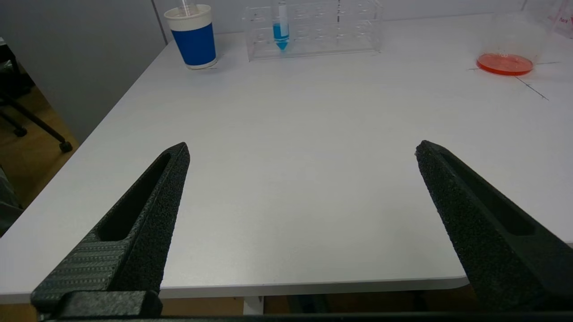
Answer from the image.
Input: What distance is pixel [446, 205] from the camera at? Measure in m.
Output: 0.100 m.
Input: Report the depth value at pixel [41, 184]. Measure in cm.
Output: 151.0 cm.
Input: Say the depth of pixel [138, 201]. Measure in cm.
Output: 8.8 cm.
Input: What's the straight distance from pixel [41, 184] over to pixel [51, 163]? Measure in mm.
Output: 160 mm.
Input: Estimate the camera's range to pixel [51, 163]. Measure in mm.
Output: 1623 mm.
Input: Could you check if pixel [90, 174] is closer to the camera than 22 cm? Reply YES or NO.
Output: NO.
